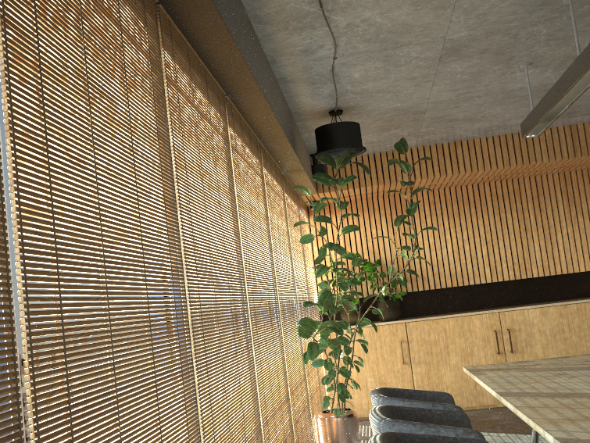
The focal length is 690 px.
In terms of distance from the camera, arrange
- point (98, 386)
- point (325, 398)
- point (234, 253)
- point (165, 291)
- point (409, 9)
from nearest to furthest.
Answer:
point (98, 386), point (165, 291), point (234, 253), point (409, 9), point (325, 398)

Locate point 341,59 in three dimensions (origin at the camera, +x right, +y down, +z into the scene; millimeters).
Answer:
(359, -1263, 5470)

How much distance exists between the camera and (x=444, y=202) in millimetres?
10089

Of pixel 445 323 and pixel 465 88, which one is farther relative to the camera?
pixel 445 323

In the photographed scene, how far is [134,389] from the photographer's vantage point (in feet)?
7.26

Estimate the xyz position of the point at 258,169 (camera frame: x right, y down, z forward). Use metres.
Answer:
(-0.30, -0.43, 5.71)

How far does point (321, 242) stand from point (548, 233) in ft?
10.6

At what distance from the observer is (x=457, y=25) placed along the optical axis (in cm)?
507

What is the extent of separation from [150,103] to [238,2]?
1507 mm

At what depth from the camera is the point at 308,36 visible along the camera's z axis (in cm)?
492

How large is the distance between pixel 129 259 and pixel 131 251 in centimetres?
4

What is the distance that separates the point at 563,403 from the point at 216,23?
2.75 meters

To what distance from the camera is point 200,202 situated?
3513mm

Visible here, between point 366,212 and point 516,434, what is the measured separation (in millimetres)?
3904

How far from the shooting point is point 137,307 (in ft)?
7.73

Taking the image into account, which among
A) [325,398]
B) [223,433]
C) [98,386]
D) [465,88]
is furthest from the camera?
[325,398]

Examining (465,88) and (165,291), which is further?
(465,88)

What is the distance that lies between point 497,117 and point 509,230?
2.45 meters

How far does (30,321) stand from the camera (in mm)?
1601

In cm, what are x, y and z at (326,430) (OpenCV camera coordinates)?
(34, 225, 740)

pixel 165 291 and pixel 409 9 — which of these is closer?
pixel 165 291

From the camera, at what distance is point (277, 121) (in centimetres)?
542

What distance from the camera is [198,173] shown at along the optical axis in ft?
11.6
